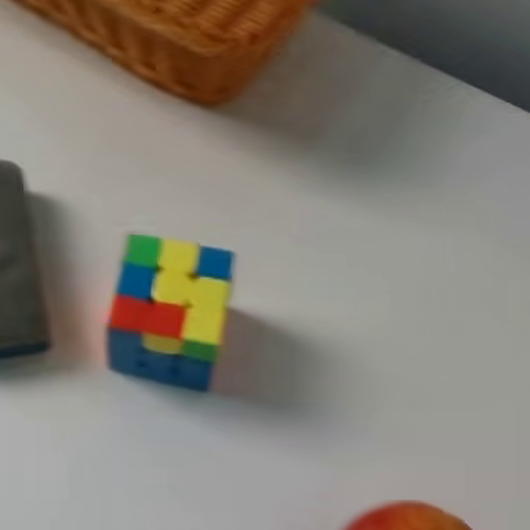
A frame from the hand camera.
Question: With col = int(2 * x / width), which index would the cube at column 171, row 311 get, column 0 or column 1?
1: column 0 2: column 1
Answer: 1: column 0

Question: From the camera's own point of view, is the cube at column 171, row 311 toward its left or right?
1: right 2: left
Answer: 2: left

